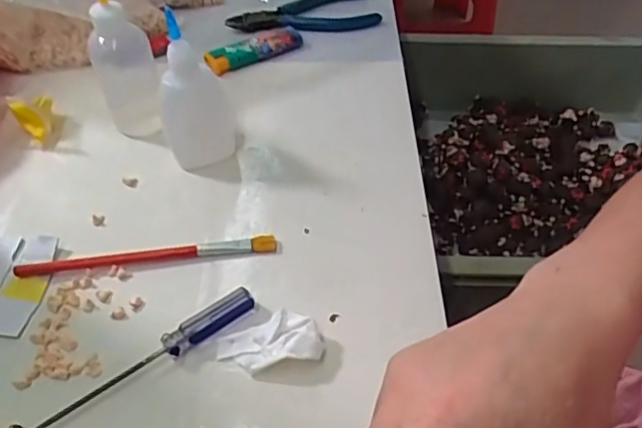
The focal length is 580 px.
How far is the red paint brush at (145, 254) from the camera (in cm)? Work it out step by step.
Edges: (13, 269), (278, 243)
Physical size parallel to the image plane ~ 15.5 cm
Size in the image = sqrt((278 - 13)**2 + (269 - 243)**2) = 266 px
Distance from the camera = focal length * physical size / size in the image = 580 * 15.5 / 266 = 33.8 cm
